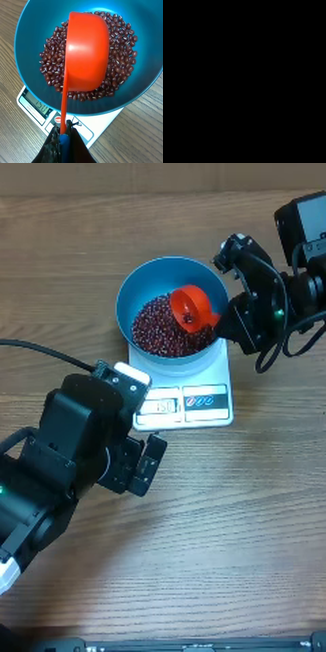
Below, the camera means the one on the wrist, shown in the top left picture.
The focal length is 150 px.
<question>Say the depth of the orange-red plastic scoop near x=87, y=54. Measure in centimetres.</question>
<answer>10.3 cm</answer>
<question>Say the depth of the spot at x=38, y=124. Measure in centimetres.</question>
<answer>24.9 cm</answer>
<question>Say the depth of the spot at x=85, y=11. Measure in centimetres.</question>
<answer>21.5 cm</answer>
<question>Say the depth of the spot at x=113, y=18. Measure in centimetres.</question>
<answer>20.4 cm</answer>
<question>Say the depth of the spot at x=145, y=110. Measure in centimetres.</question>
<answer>22.5 cm</answer>
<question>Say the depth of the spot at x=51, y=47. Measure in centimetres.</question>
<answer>20.9 cm</answer>
